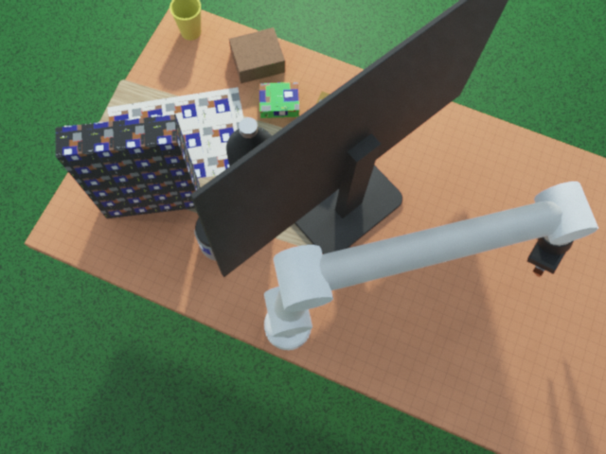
What's the distance from my viewpoint to the box at pixel (257, 55)? I need it in cm. Roughly is fine. Say it as you would aloud. one hundred thirty-three centimetres
What's the distance from my viewpoint to the cup at pixel (186, 10)? I need it in cm. Roughly is fine. Say it as you would aloud. one hundred thirty-seven centimetres
What's the distance from my viewpoint to the spot at (285, 218)? I need it in cm. Roughly is fine. Say it as you would aloud. one hundred six centimetres
